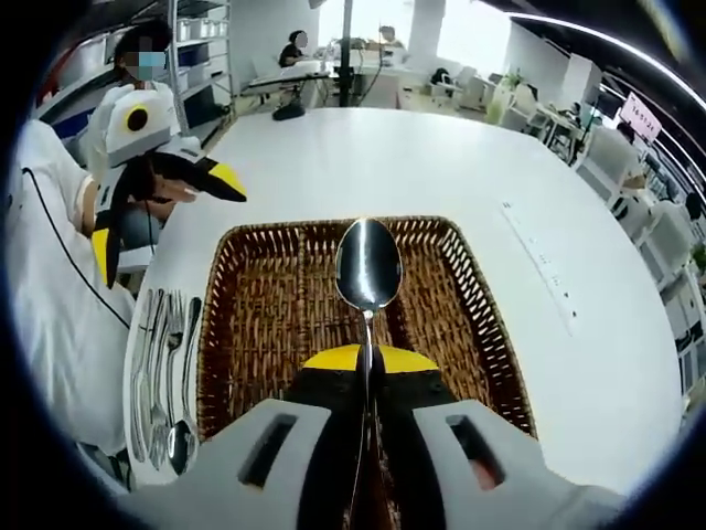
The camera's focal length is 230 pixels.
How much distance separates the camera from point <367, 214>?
315 millimeters
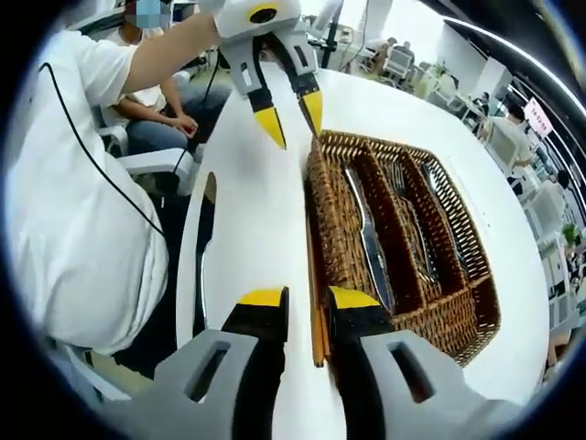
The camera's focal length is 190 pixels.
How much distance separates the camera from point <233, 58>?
141 millimeters
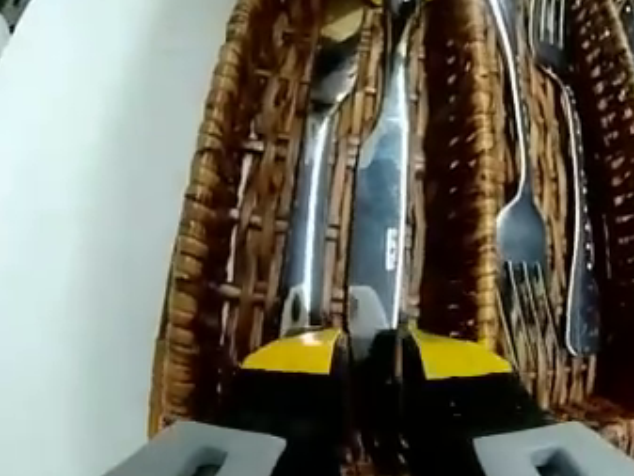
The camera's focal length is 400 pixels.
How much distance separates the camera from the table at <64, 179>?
152 millimeters
